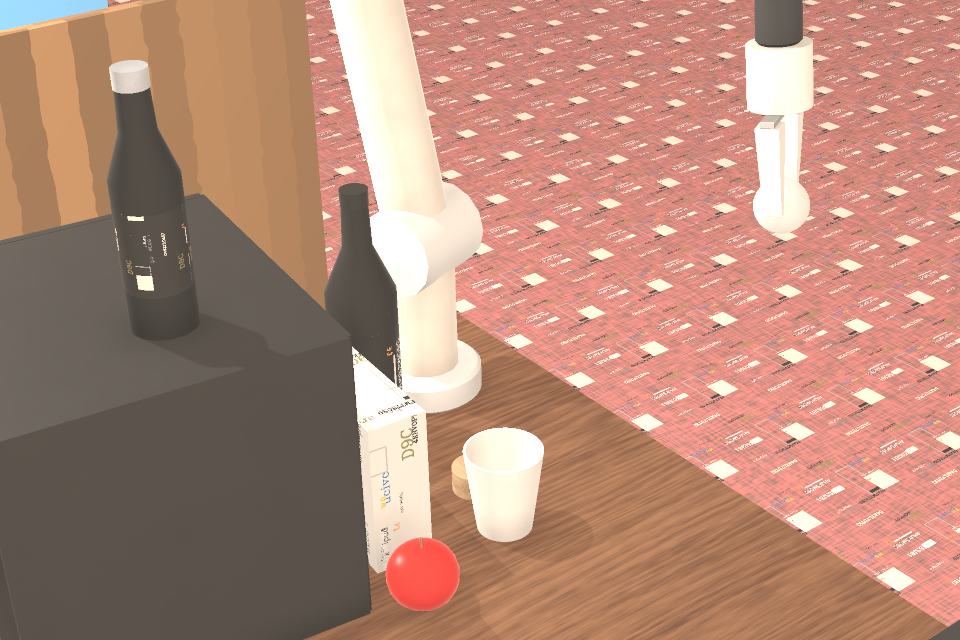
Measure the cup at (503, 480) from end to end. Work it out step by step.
Physical size ≈ 11.2 cm
Opposite edges: (503, 428), (503, 541)
Size in pixels = 541 - 428 = 113 px
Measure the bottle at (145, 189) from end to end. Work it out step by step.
Physical size ≈ 23.6 cm
Opposite edges: (128, 60), (165, 339)
Size in pixels = √((165 - 128)² + (339 - 60)²) = 281 px
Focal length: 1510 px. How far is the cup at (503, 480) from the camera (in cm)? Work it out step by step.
Distance = focal length · physical size / size in pixels = 1510 · 11.2 / 113 = 149.7 cm
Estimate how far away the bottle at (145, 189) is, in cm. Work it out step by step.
Distance = focal length · physical size / size in pixels = 1510 · 23.6 / 281 = 126.8 cm
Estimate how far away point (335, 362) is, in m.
1.267
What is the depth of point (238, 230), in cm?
145.3
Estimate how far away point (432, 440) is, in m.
1.660
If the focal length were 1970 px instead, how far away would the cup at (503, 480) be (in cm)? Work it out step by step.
Distance = focal length · physical size / size in pixels = 1970 · 11.2 / 113 = 195.3 cm
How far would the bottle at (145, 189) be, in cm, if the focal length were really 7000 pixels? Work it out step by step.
Distance = focal length · physical size / size in pixels = 7000 · 23.6 / 281 = 587.9 cm
